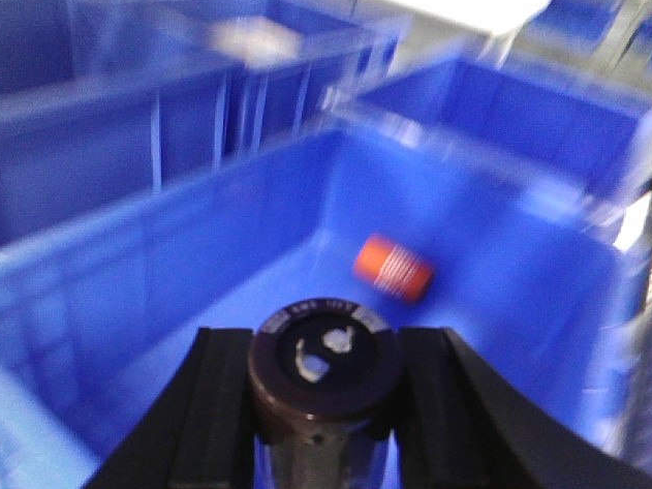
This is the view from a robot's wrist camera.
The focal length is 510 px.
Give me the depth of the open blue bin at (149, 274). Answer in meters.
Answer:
0.401 meters.
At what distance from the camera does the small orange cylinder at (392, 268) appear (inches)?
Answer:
21.1 inches.
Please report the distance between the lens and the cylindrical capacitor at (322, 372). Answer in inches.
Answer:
3.8 inches.
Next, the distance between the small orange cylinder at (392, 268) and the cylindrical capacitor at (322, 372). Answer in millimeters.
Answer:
446 millimeters.
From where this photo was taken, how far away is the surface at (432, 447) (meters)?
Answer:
0.080 meters.
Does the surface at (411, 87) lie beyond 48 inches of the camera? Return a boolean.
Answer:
False
